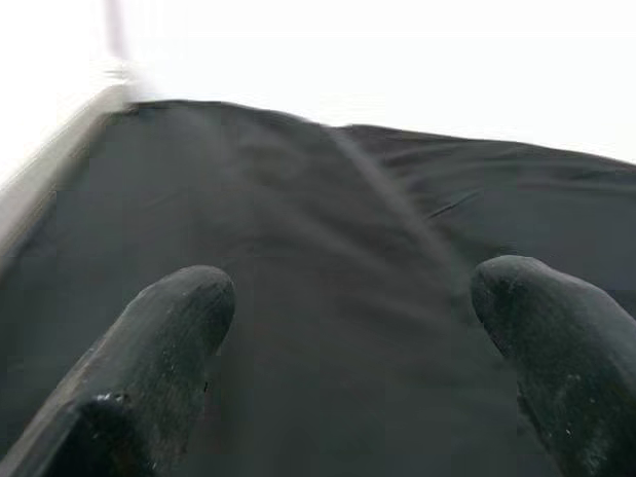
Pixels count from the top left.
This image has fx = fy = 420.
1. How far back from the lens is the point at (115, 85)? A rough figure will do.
Along the camera's viewing axis, the point at (115, 85) is 459 millimetres out.
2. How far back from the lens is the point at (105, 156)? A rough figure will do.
Along the camera's viewing axis, the point at (105, 156) is 349 millimetres out.
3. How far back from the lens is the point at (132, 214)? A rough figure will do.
Along the camera's viewing axis, the point at (132, 214) is 267 millimetres out.
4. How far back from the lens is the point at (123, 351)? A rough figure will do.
Along the camera's viewing axis, the point at (123, 351) is 64 millimetres out.
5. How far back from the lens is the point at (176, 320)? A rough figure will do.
Along the camera's viewing axis, the point at (176, 320) is 72 millimetres out.
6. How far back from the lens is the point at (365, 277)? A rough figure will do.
Along the camera's viewing axis, the point at (365, 277) is 240 millimetres out.
